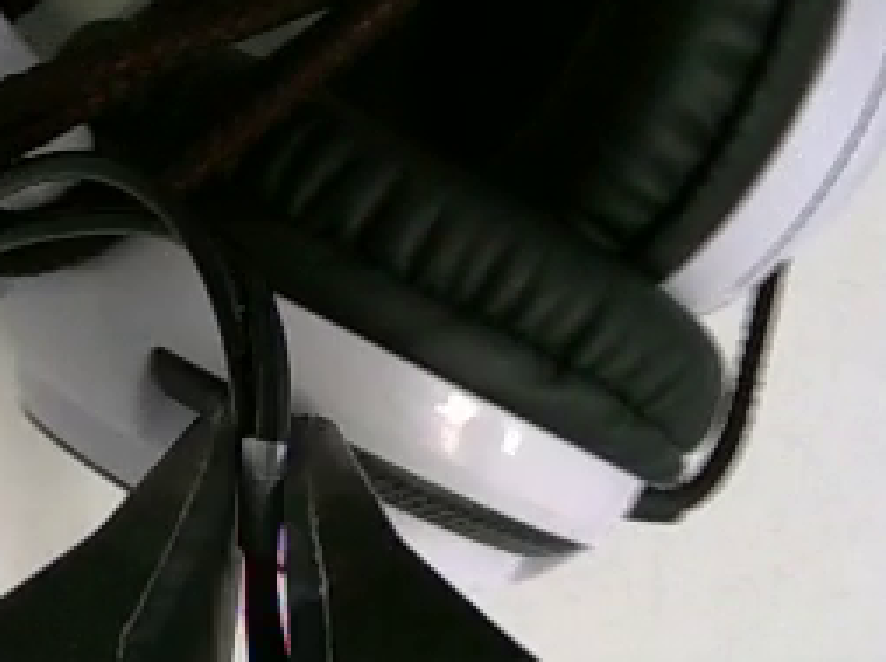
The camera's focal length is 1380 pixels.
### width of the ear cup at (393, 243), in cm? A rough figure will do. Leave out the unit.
2

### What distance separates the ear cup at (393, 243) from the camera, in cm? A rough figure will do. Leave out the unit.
14

